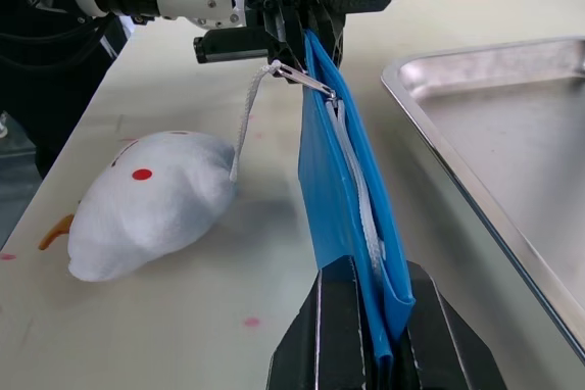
* **the white plush toy seen at 166,188 aperture needed:** 2 inches
* **nearest to cam (the tray seen at 538,127|the white plush toy seen at 166,188):** the white plush toy
* **longest extent of the white plush toy seen at 166,188:** 3 inches
* **distance from the white plush toy seen at 166,188 to the tray seen at 538,127:** 10 inches
